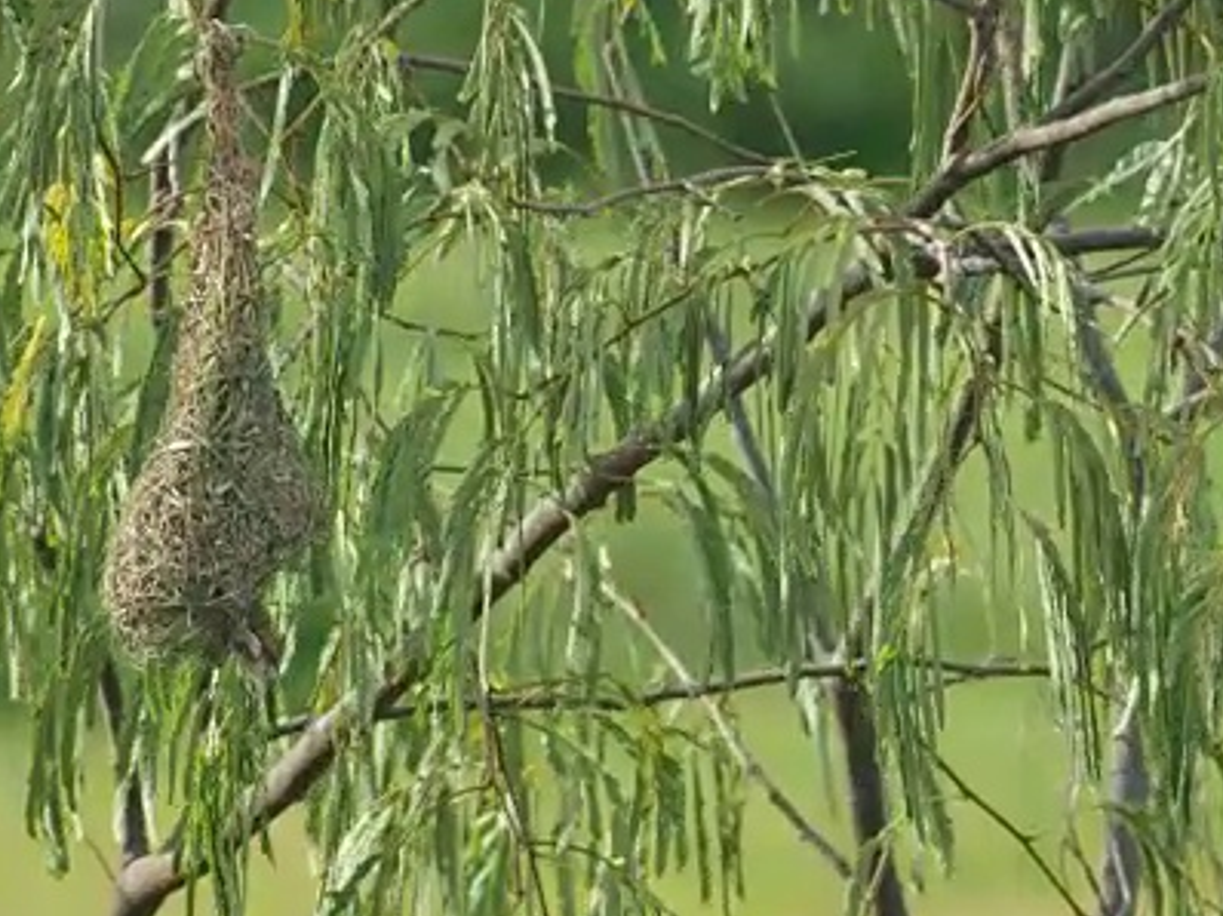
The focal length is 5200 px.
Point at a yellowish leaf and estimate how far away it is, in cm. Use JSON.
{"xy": [23, 382], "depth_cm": 373.5}
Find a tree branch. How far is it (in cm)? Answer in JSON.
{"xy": [1181, 93], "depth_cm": 356.6}
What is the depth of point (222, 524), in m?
3.410
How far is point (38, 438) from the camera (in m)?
3.673
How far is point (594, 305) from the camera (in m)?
3.514
